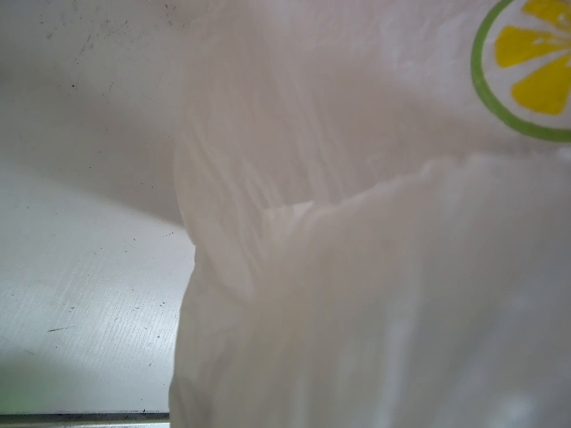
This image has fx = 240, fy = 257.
How far into the scene is point (162, 102), counting from the camera? Tell me briefly. Answer: The depth is 21.4 centimeters.
Depth to point (45, 411), please. Tell me briefly. Answer: It's roughly 17.3 centimeters from the lens.
From point (69, 271), how far is point (121, 391)? Tell me briefly. Answer: roughly 11.0 centimeters
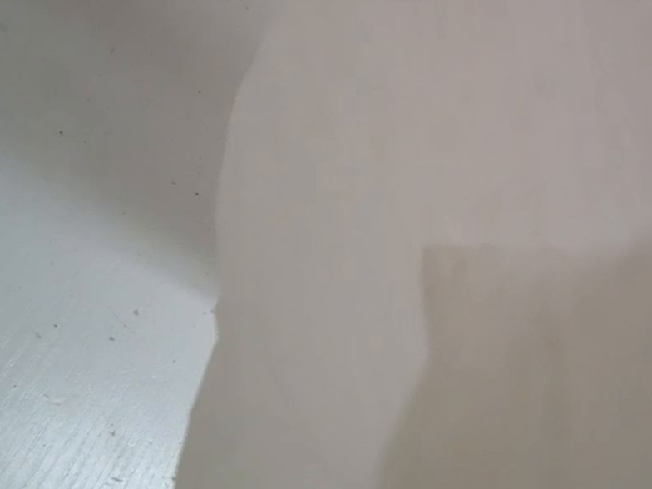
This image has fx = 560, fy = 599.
How far into the scene is point (191, 372), counting from the camera? Tell me briefly. Answer: The depth is 23.8 centimeters.
Depth to point (133, 275), please. Tell me briefly. Answer: It's roughly 22.8 centimeters from the lens.
From point (94, 255), how far is point (191, 372)? Tell me briefly. Answer: roughly 5.5 centimeters
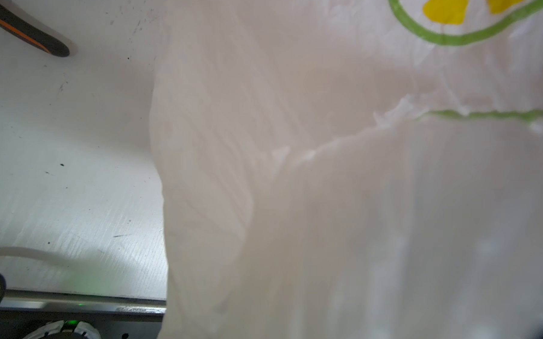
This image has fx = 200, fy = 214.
How far into the scene is point (121, 127), counting from the camera? Tell me briefly. Answer: The depth is 21.3 centimeters.
Depth to point (102, 234), please. Tell me briefly. Answer: It's roughly 20.9 centimeters from the lens.
From point (154, 1), how far is point (121, 127)? Tell me briefly. Answer: roughly 13.8 centimeters
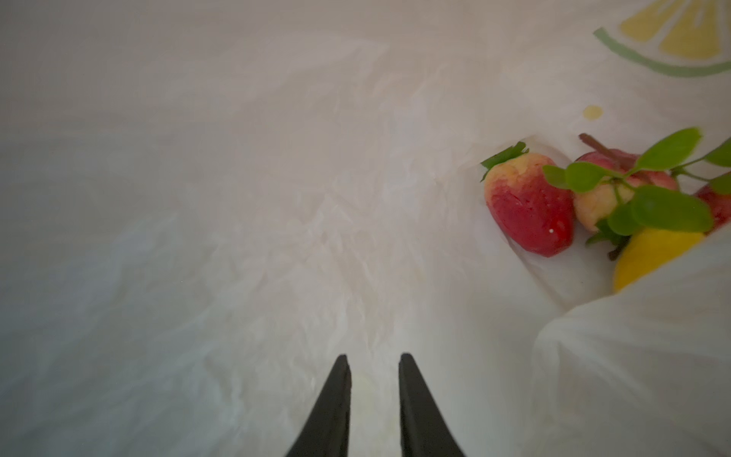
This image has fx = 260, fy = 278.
How far into the scene is point (662, 197), counting from the camera? Tell me briefly. Answer: The depth is 14.6 centimeters.
Depth to point (403, 281), please. Tell me briefly. Answer: It's roughly 21.9 centimeters from the lens.
From point (521, 425), how far is point (123, 277)? Tell me briefly. Answer: roughly 35.2 centimeters
